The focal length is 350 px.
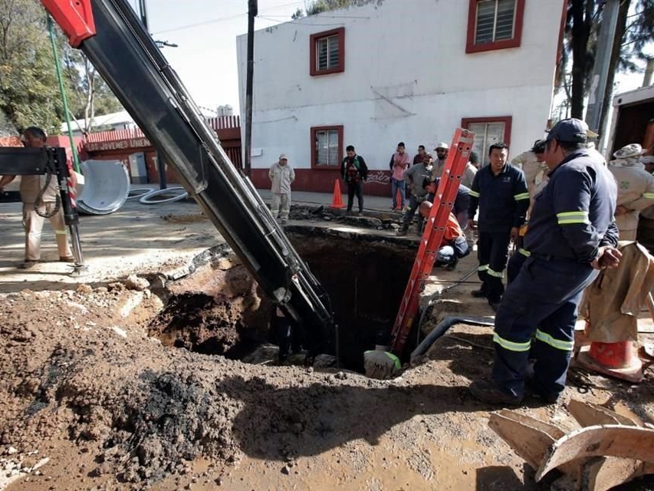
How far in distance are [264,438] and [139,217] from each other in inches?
320

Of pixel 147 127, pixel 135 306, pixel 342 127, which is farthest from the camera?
pixel 342 127

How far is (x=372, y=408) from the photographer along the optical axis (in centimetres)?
235

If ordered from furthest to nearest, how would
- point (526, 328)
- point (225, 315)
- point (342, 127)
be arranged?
point (342, 127) → point (225, 315) → point (526, 328)

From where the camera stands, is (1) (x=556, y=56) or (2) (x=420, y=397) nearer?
(2) (x=420, y=397)

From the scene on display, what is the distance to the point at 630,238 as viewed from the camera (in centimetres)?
410

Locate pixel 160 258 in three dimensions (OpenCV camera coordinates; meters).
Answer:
(-2.40, 0.19, 5.19)

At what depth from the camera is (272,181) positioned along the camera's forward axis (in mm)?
8195

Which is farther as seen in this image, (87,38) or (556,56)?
(556,56)

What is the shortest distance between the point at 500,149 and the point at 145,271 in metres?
4.46

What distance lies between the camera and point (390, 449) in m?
2.04

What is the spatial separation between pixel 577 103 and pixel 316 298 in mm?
12705

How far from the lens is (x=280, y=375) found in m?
2.76

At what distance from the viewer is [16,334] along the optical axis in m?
2.85

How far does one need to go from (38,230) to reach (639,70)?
65.0 feet

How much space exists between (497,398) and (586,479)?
0.78m

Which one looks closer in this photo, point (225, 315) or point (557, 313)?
point (557, 313)

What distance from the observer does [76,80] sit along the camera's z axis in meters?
27.7

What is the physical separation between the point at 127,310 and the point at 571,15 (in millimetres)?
15762

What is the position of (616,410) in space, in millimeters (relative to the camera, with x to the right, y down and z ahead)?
(1937, 1104, 2276)

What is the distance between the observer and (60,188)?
13.5ft

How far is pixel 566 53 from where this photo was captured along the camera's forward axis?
13.1 meters

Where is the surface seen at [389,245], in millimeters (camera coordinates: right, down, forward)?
(1155, -8, 6394)
